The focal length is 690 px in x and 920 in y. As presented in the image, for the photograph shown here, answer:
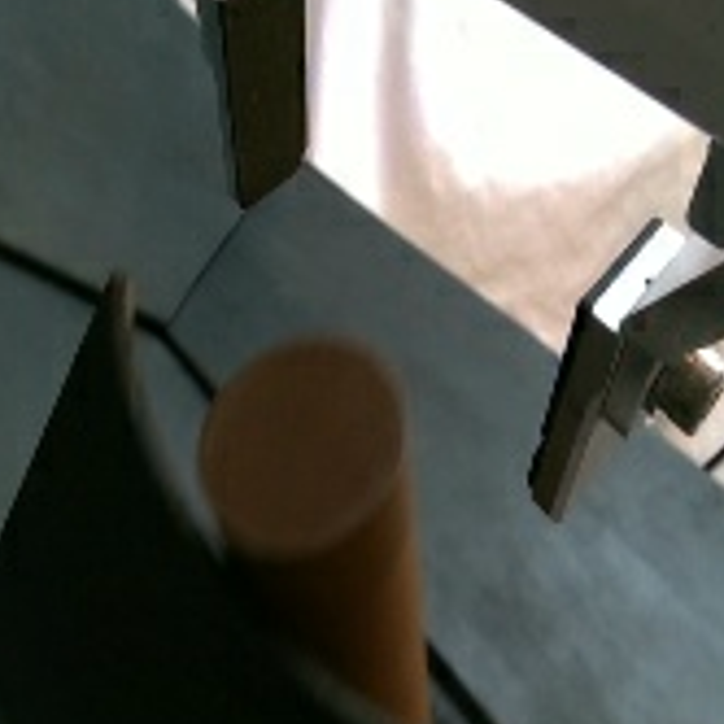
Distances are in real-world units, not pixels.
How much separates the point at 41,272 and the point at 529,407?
12.23 inches

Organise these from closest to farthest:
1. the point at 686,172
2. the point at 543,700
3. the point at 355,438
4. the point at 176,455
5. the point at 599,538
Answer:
the point at 355,438, the point at 543,700, the point at 176,455, the point at 599,538, the point at 686,172

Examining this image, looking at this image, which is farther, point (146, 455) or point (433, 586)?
point (433, 586)

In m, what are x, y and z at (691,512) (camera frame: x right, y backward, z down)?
(0.191, -0.392, 0.066)

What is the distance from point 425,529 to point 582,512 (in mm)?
92

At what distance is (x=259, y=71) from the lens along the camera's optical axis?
0.147 m

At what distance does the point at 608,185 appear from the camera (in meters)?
0.584

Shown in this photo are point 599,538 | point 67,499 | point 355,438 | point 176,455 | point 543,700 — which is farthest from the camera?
point 599,538

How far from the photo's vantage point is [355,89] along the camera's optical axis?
2.450ft

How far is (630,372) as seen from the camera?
0.334 ft

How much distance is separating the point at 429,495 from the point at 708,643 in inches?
6.15

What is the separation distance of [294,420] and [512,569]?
264 mm

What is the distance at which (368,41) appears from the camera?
751 millimetres

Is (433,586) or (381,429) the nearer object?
(381,429)

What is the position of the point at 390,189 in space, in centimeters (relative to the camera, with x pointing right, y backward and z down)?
(2.8, -69.5, -12.8)

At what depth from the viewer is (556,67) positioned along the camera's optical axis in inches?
24.82

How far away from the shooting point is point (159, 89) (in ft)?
1.699

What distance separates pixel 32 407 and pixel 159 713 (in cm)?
18.4

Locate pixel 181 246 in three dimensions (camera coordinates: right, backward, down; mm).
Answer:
(-135, -516, -64)

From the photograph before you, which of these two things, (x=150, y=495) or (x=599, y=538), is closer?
(x=150, y=495)

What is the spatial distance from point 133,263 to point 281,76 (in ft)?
1.147

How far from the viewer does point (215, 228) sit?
21.73 inches

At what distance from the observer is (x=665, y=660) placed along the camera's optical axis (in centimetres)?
33.3
